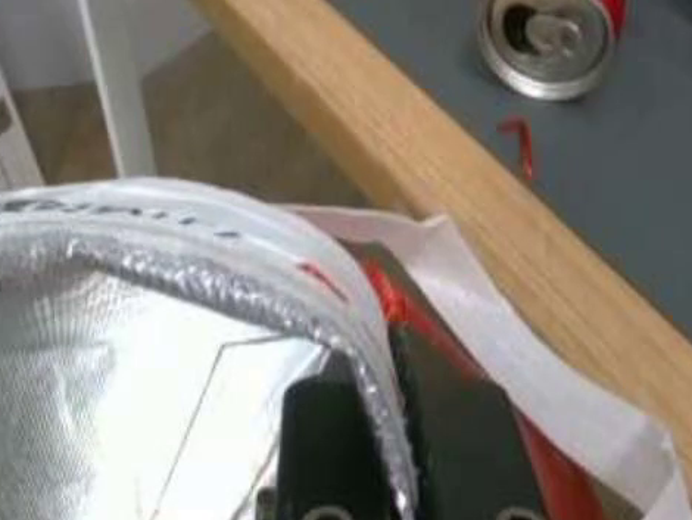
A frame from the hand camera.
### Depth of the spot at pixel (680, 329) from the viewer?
0.239 m

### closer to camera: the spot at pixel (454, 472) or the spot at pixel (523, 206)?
the spot at pixel (454, 472)

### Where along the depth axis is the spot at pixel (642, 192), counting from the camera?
0.271 m

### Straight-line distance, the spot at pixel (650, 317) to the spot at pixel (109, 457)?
0.177 m

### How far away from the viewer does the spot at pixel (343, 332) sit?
0.119 m

